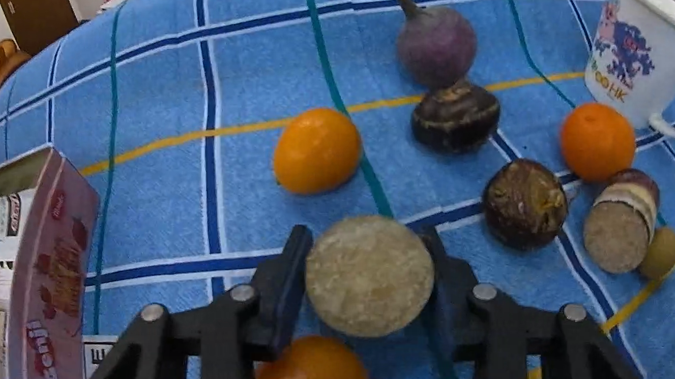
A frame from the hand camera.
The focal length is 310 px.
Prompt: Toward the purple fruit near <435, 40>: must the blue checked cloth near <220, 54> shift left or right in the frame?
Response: right

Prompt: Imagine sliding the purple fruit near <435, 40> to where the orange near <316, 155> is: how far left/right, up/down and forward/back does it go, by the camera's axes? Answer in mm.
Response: left 60 mm, down 64 mm and back 34 mm

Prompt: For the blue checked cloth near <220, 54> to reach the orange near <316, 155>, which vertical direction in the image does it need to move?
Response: down

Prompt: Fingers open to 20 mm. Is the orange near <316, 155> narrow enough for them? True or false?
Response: false

